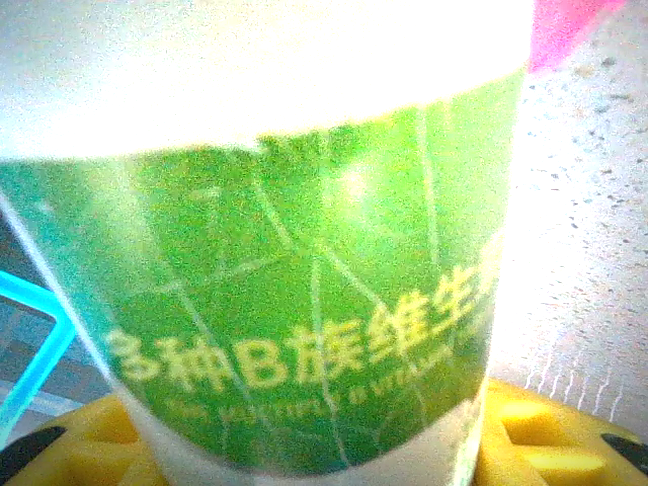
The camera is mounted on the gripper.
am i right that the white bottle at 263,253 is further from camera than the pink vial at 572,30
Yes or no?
No.

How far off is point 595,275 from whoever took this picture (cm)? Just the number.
14.7

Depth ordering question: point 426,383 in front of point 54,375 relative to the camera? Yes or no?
Yes.

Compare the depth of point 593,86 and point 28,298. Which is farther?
point 28,298

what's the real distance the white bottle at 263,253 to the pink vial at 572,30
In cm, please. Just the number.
7.2

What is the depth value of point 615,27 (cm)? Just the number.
6.8

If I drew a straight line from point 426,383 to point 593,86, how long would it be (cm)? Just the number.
7.2

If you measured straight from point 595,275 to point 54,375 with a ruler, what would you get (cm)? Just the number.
41.9

